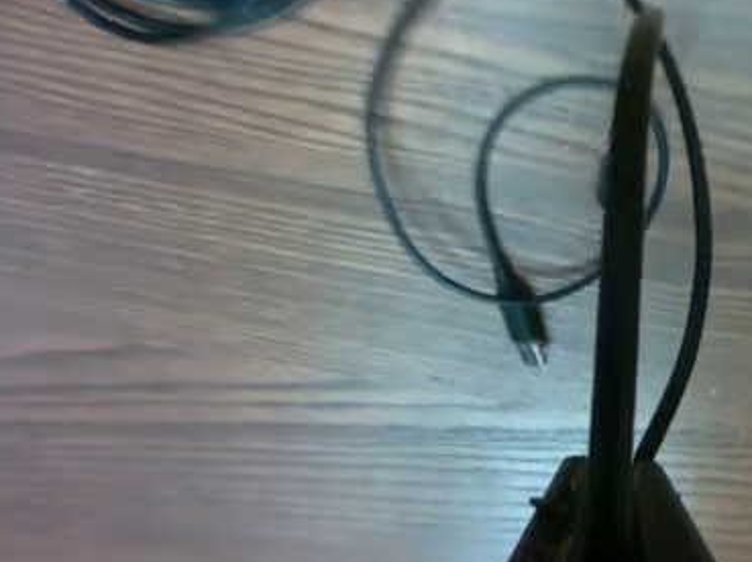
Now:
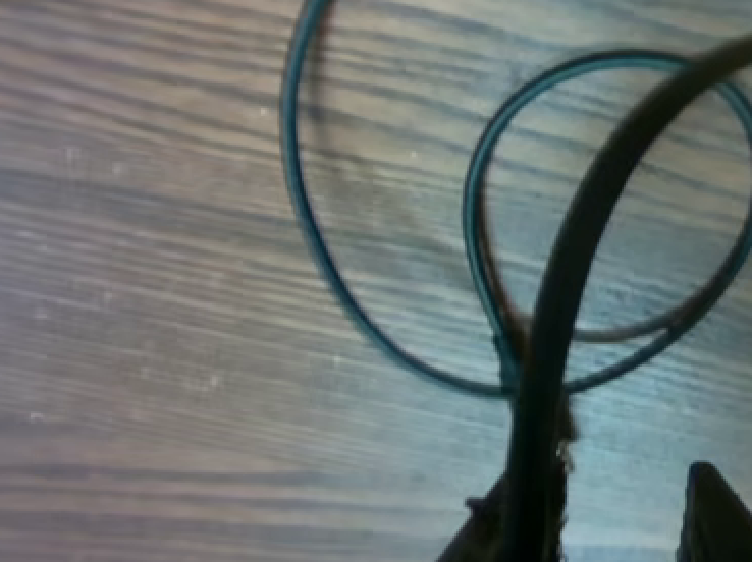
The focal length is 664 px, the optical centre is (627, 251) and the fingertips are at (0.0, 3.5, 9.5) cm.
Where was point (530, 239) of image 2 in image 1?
[518, 200]
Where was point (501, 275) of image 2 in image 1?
[497, 225]
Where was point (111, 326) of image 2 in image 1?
[218, 272]
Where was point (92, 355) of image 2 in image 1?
[201, 294]
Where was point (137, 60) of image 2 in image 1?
[262, 85]
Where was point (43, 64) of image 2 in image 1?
[199, 88]
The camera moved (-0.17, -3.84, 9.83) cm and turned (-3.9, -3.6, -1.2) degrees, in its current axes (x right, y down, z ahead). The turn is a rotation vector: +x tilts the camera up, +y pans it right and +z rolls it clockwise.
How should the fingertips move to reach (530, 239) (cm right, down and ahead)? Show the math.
In image 1: (518, 200)
Lens distortion: small
With the camera's turn undone = (518, 200) rotated by (3.9, 3.6, 1.2) degrees = (561, 153)
Parallax in y = 153 - 239 = -86 px
Pixels from centre = 153 - 251 = -98 px
Depth = (focal length · move down - pixels from centre · move ahead) / parallax = (664 · (-3.84) - (-98) · 9.83) / (-86) = (-2549.76 - (-963.34)) / (-86) = -1586.42 / (-86) = 18.4 cm
Right of the camera = (x - centre x) · depth / focal length = (530 - 627) · 18.4 / 664 = -2.7 cm
Down from the camera = (y - centre y) · depth / focal length = (239 - 251) · 18.4 / 664 = -0.3 cm
From the fingertips = (right, down, depth) - fingertips = (-2.7, -0.3, 18.4) - (0.0, 3.5, 9.5) = (-2.7, -3.8, 8.9) cm
Would closing now pinch that exact spot? no
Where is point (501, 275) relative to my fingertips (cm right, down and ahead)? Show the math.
In image 1: (497, 225)
Lens distortion: small
With the camera's turn undone = (497, 225) rotated by (3.9, 3.6, 1.2) degrees = (540, 178)
Parallax in y = 178 - 275 = -97 px
Pixels from centre = 178 - 251 = -73 px
Depth = (focal length · move down - pixels from centre · move ahead) / parallax = (664 · (-3.84) - (-73) · 9.83) / (-97) = (-2549.76 - (-717.59)) / (-97) = -1832.17 / (-97) = 18.9 cm
Right of the camera = (x - centre x) · depth / focal length = (501 - 627) · 18.9 / 664 = -3.6 cm
Down from the camera = (y - centre y) · depth / focal length = (275 - 251) · 18.9 / 664 = 0.7 cm
From the fingertips = (right, down, depth) - fingertips = (-3.6, 0.7, 18.9) - (0.0, 3.5, 9.5) = (-3.6, -2.8, 9.4) cm
Would closing now pinch that exact spot? no
